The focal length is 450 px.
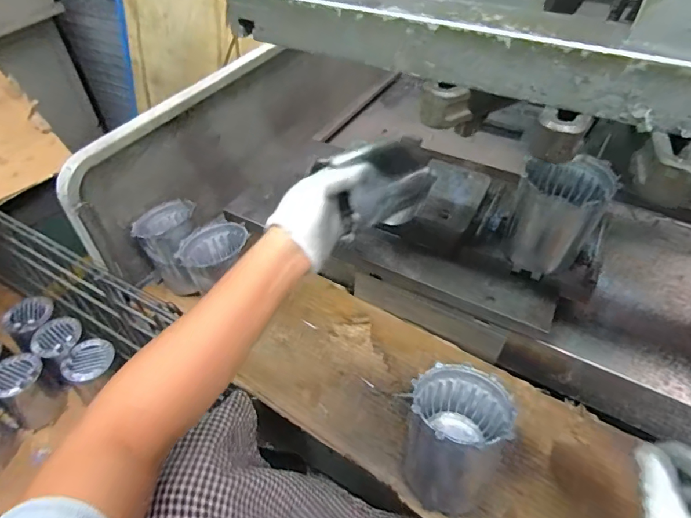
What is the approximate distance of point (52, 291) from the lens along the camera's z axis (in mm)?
845

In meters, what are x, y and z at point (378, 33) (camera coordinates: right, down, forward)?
(0.024, -0.165, 0.328)

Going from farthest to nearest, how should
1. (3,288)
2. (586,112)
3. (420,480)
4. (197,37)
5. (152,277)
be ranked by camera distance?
(197,37) → (3,288) → (152,277) → (420,480) → (586,112)

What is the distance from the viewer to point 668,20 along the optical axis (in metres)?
0.260

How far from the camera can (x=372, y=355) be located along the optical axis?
1.968 feet

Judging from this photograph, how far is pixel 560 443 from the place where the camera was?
520 millimetres

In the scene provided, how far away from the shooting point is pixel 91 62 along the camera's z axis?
2.026 meters

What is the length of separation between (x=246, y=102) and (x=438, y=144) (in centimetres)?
53.1

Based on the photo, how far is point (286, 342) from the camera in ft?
1.995

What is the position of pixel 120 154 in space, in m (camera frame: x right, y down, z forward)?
(-0.297, -0.137, 0.574)

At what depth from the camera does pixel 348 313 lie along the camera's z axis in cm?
63.2

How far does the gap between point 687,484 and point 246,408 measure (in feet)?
1.353

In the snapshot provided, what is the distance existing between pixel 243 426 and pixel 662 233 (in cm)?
84.3

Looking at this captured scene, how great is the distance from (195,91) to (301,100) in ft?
1.101

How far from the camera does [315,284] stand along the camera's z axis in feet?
2.244

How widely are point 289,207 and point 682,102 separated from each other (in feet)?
0.952

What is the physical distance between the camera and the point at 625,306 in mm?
595

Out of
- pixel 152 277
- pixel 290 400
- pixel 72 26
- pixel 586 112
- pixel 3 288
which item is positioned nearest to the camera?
pixel 586 112

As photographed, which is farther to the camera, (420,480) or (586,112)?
(420,480)

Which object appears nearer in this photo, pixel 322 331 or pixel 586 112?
pixel 586 112

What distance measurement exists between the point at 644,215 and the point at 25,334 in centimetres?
121.7

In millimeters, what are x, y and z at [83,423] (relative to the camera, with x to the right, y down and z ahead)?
(-199, 125, 330)
